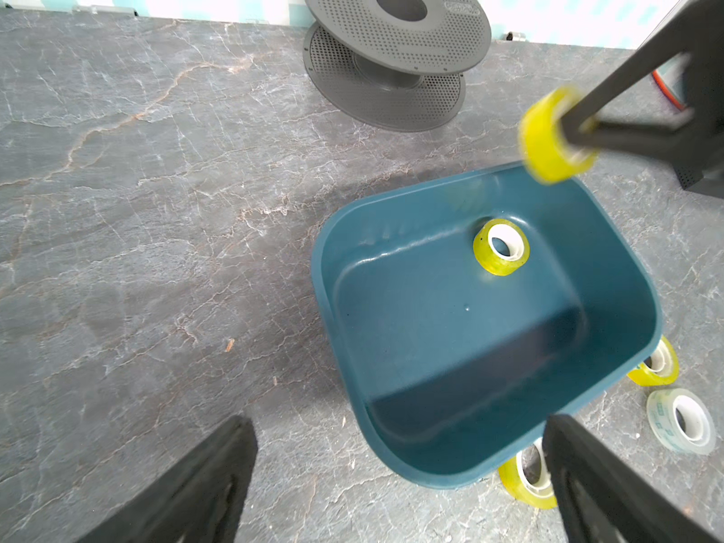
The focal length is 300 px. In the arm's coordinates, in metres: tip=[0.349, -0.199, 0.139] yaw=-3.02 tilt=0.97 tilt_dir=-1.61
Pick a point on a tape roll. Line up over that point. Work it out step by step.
Tape roll: at (687, 432)
Going straight down, the gripper lands at: (364, 433)
Error right in the picture ≈ 0.290 m
Error up in the picture ≈ -0.001 m
Picture right, in the arm's axes = (cos(yaw), sin(yaw)) = (cos(-3.02), sin(-3.02)) = (-0.993, -0.121)
Picture up, in the arm's axes = (-sin(yaw), cos(yaw)) = (0.121, -0.993)
Move = error right × picture right + error up × picture up = 0.290 × (-0.993, -0.121) + (-0.001) × (0.121, -0.993) = (-0.288, -0.034) m
Goal = tip + move = (0.349, -0.199) + (-0.288, -0.034) = (0.061, -0.233) m
Distance to move = √((-0.288)² + (-0.034)²) = 0.290 m
Already lined up (within 0.02 m)? 0.290 ≥ 0.02, so no
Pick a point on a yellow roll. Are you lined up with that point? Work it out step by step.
Yellow roll: at (657, 376)
Going straight down, the gripper lands at: (364, 433)
Error right in the picture ≈ 0.263 m
Error up in the picture ≈ 0.039 m
Picture right, in the arm's axes = (cos(yaw), sin(yaw)) = (cos(-3.02), sin(-3.02)) = (-0.993, -0.121)
Picture up, in the arm's axes = (-sin(yaw), cos(yaw)) = (0.121, -0.993)
Move = error right × picture right + error up × picture up = 0.263 × (-0.993, -0.121) + 0.039 × (0.121, -0.993) = (-0.256, -0.071) m
Goal = tip + move = (0.349, -0.199) + (-0.256, -0.071) = (0.093, -0.270) m
Distance to move = √((-0.256)² + (-0.071)²) = 0.266 m
Lined up (within 0.02 m)? 0.266 ≥ 0.02, so no
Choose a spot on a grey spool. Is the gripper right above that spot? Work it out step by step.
Grey spool: at (395, 100)
Going straight down, the gripper lands at: (364, 433)
Error right in the picture ≈ 0.029 m
Error up in the picture ≈ 0.311 m
Picture right, in the arm's axes = (cos(yaw), sin(yaw)) = (cos(-3.02), sin(-3.02)) = (-0.993, -0.121)
Picture up, in the arm's axes = (-sin(yaw), cos(yaw)) = (0.121, -0.993)
Move = error right × picture right + error up × picture up = 0.029 × (-0.993, -0.121) + 0.311 × (0.121, -0.993) = (0.009, -0.312) m
Goal = tip + move = (0.349, -0.199) + (0.009, -0.312) = (0.358, -0.511) m
Distance to move = √(0.009² + (-0.312)²) = 0.312 m
Lined up (within 0.02 m)? 0.312 ≥ 0.02, so no
